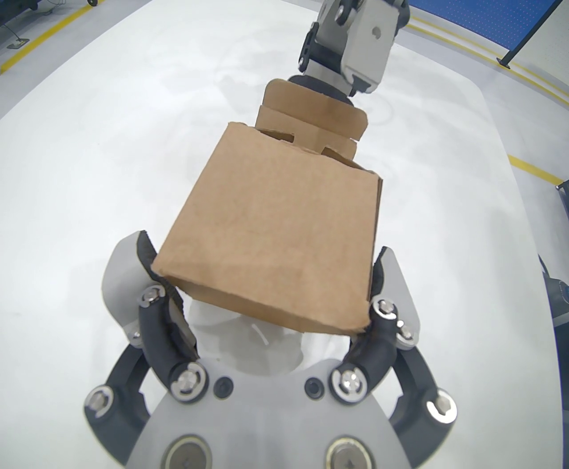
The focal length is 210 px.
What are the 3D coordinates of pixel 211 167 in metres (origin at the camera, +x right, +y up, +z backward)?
(-0.026, 0.030, -0.089)

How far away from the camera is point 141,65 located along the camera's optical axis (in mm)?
229

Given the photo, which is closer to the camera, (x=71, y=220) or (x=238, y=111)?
(x=71, y=220)

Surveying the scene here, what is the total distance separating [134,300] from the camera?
7.7 cm

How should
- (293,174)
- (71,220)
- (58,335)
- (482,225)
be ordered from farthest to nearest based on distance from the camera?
(482,225) → (71,220) → (58,335) → (293,174)

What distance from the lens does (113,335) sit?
12.5 centimetres

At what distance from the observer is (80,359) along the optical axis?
0.12 m

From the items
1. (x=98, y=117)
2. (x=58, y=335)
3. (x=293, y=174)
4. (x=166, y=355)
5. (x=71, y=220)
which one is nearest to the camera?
(x=166, y=355)

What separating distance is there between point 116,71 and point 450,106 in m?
0.46

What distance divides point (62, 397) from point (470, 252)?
1.109 ft

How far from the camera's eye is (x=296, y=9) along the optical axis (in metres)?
0.35

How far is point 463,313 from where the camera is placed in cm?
17.3

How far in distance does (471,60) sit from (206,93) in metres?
3.03

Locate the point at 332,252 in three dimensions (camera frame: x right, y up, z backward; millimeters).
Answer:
(23, -5, -81)

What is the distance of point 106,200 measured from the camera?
0.16m

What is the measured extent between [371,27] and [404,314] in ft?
0.48

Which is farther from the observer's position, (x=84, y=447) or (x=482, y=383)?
(x=482, y=383)

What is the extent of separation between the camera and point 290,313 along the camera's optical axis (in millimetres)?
68

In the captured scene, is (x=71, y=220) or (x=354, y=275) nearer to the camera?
(x=354, y=275)

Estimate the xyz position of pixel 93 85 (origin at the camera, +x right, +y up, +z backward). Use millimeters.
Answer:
(-187, 160, -205)

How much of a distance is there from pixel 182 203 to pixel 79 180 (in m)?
0.09

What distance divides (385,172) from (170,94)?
9.56 inches

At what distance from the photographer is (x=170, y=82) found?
22.4cm
